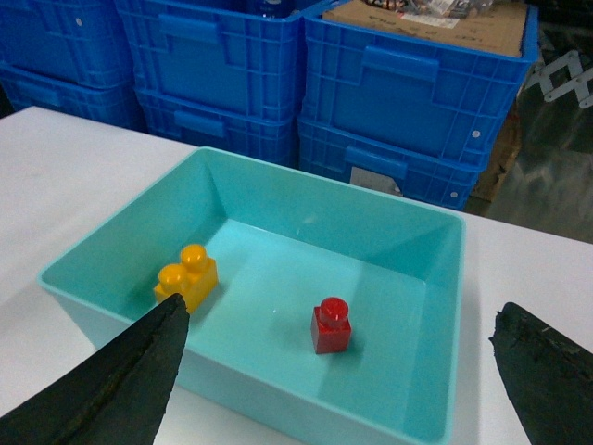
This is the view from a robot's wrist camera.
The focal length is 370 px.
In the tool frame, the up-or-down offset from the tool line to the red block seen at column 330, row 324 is 16.9 cm down.
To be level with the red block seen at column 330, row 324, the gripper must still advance 17.0 cm.
